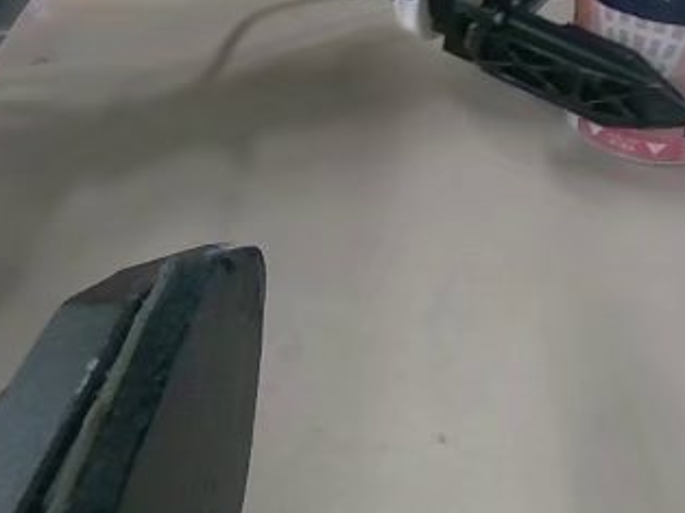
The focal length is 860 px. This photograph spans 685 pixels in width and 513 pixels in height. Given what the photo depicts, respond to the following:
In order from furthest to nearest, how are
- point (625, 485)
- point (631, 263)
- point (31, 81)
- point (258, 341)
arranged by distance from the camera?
1. point (31, 81)
2. point (631, 263)
3. point (625, 485)
4. point (258, 341)

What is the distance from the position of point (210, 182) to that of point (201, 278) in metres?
0.220

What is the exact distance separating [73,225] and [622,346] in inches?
6.95

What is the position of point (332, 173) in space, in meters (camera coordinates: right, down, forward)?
(-0.003, -0.029, 0.297)

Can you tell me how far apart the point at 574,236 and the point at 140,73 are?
197 millimetres

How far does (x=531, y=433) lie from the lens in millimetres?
207

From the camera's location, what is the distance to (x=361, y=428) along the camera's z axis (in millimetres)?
213

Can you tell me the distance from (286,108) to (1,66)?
0.131 meters

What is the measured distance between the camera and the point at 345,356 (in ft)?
0.760

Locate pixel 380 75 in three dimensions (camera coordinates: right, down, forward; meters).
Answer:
(0.016, -0.074, 0.346)

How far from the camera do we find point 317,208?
0.283 m

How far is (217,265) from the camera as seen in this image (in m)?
0.087

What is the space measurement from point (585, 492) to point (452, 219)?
0.106 meters

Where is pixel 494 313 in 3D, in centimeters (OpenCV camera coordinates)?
(4.3, 1.6, 23.9)

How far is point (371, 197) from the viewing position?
0.285 meters

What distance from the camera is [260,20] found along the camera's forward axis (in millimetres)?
394

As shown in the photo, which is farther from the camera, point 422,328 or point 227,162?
point 227,162

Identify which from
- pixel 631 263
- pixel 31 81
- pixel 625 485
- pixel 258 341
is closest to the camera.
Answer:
pixel 258 341

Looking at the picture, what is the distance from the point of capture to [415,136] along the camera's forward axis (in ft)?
1.018

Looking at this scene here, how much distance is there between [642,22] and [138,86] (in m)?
0.200

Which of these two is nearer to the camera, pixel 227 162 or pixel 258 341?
pixel 258 341

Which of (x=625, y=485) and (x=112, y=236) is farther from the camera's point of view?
(x=112, y=236)

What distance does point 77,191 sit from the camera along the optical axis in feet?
0.991
